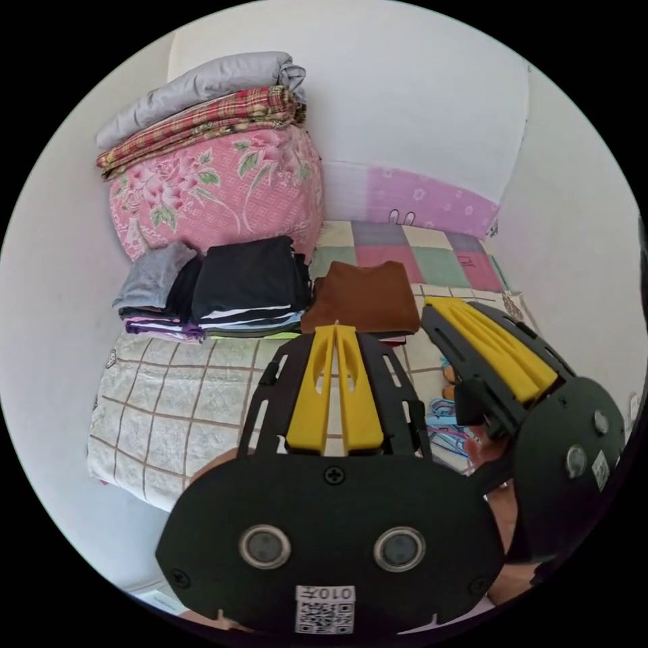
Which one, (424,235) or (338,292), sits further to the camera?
(424,235)

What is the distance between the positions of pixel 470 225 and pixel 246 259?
1801 millimetres

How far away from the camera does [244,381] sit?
26.46 inches

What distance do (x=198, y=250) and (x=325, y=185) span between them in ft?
3.155

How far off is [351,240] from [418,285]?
54.5 cm

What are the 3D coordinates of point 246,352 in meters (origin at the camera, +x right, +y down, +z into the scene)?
(-0.344, 0.096, 0.745)

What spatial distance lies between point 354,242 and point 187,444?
1.407m

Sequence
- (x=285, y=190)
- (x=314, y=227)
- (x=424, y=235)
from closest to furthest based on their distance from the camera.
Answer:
(x=285, y=190)
(x=314, y=227)
(x=424, y=235)

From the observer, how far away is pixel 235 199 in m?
0.585

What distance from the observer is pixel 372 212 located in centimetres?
128.3

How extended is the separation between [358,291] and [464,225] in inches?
56.96

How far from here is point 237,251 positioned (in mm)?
608

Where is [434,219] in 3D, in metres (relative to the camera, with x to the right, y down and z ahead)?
(0.880, -0.911, 1.262)

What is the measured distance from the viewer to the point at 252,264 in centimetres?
56.9

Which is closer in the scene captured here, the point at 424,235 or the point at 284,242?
the point at 284,242

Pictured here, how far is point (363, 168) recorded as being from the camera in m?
1.012

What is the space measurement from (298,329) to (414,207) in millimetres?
1336

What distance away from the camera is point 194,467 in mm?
461

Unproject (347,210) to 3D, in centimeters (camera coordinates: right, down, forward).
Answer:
(14.6, -91.6, 127.9)

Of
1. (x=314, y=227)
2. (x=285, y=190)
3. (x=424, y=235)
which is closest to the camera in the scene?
(x=285, y=190)

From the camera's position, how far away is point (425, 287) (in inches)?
39.23

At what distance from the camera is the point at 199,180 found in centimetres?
50.3

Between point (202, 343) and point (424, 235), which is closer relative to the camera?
point (202, 343)
